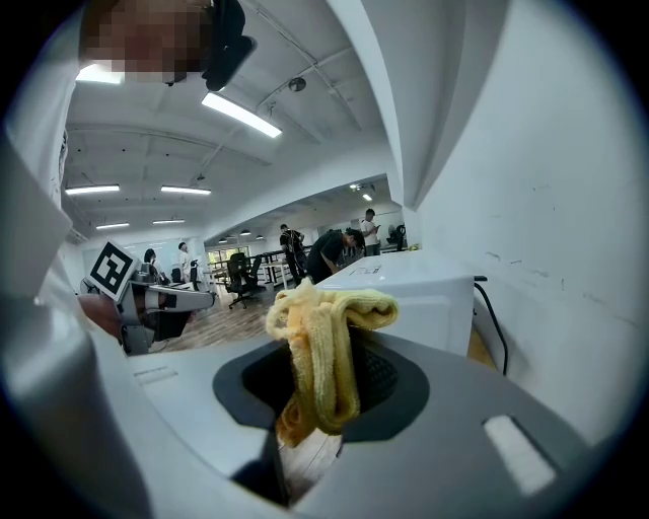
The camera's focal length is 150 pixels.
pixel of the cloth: <320, 345>
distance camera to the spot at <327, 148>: 286 cm
